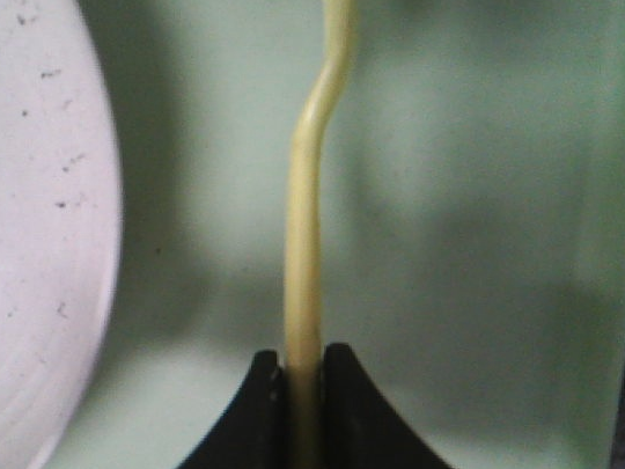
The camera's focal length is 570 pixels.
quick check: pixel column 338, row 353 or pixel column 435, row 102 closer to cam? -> Pixel column 338, row 353
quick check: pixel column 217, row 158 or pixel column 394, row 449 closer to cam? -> Pixel column 394, row 449
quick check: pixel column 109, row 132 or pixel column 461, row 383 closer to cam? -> Pixel column 109, row 132
